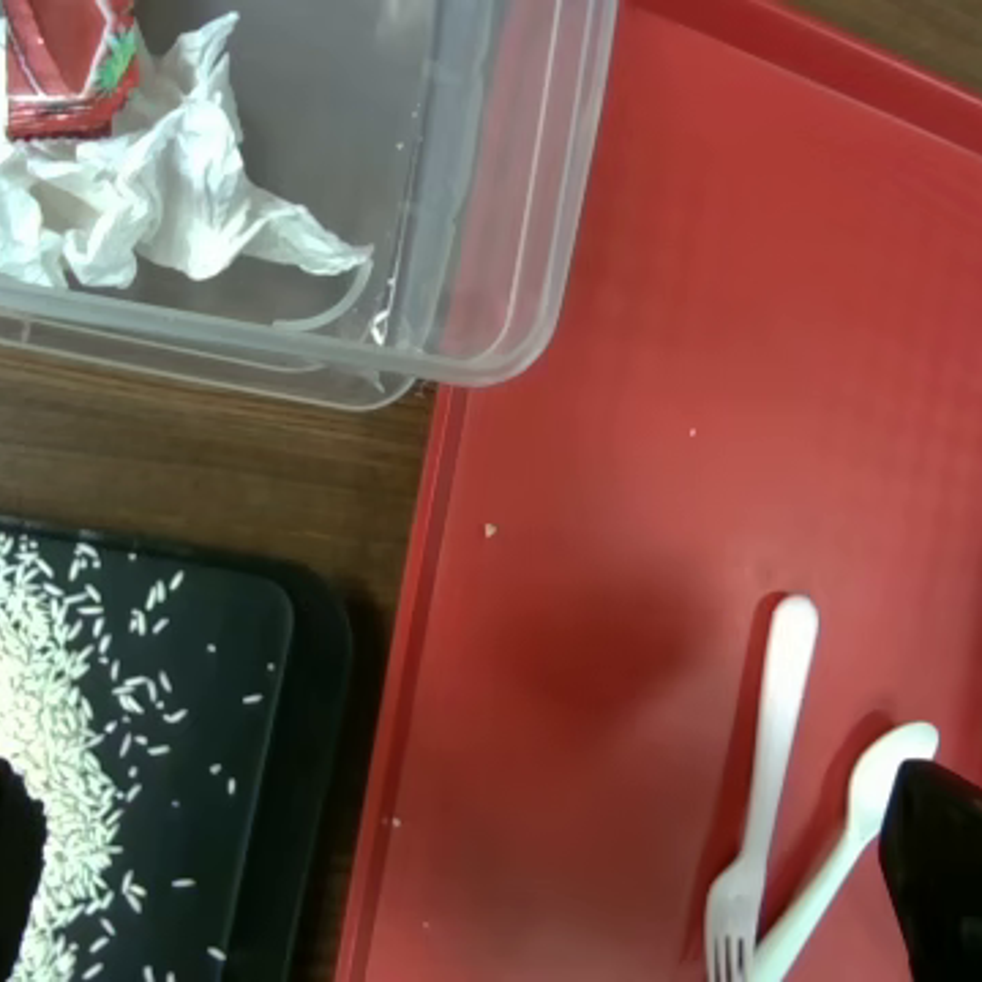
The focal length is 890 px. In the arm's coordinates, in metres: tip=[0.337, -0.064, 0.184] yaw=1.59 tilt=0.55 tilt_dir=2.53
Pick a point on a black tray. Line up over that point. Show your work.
Black tray: at (257, 609)
Spot straight below the gripper: (250, 586)
Error right in the picture ≈ 0.003 m
Error up in the picture ≈ -0.007 m
Picture right, in the arm's axes = (cos(yaw), sin(yaw)) = (cos(1.59), sin(1.59)) = (-0.019, 1.000)
Picture up, in the arm's axes = (-sin(yaw), cos(yaw)) = (-1.000, -0.019)
Move = error right * picture right + error up * picture up = 0.003 * (-0.019, 1.000) + (-0.007) * (-1.000, -0.019) = (0.007, 0.003) m
New position = tip + move = (0.337, -0.064) + (0.007, 0.003) = (0.344, -0.061) m
Length of the move = sqrt(0.007^2 + 0.003^2) = 0.008 m
Already lined up (within 0.02 m)? 0.008 < 0.02, so yes
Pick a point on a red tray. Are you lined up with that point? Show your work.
Red tray: at (797, 418)
Spot straight below the gripper: (250, 586)
Error right in the picture ≈ 0.210 m
Error up in the picture ≈ 0.059 m
Picture right, in the arm's axes = (cos(yaw), sin(yaw)) = (cos(1.59), sin(1.59)) = (-0.019, 1.000)
Picture up, in the arm's axes = (-sin(yaw), cos(yaw)) = (-1.000, -0.019)
Move = error right * picture right + error up * picture up = 0.210 * (-0.019, 1.000) + 0.059 * (-1.000, -0.019) = (-0.063, 0.209) m
New position = tip + move = (0.337, -0.064) + (-0.063, 0.209) = (0.274, 0.145) m
Length of the move = sqrt((-0.063)^2 + 0.209^2) = 0.218 m
Lined up (within 0.02 m)? 0.218 >= 0.02, so no
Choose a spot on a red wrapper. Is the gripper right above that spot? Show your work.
Red wrapper: at (75, 42)
Spot straight below the gripper: (250, 586)
Error right in the picture ≈ -0.047 m
Error up in the picture ≈ 0.136 m
Picture right, in the arm's axes = (cos(yaw), sin(yaw)) = (cos(1.59), sin(1.59)) = (-0.019, 1.000)
Picture up, in the arm's axes = (-sin(yaw), cos(yaw)) = (-1.000, -0.019)
Move = error right * picture right + error up * picture up = -0.047 * (-0.019, 1.000) + 0.136 * (-1.000, -0.019) = (-0.135, -0.050) m
New position = tip + move = (0.337, -0.064) + (-0.135, -0.050) = (0.202, -0.114) m
Length of the move = sqrt((-0.135)^2 + (-0.050)^2) = 0.144 m
Lined up (within 0.02 m)? 0.144 >= 0.02, so no
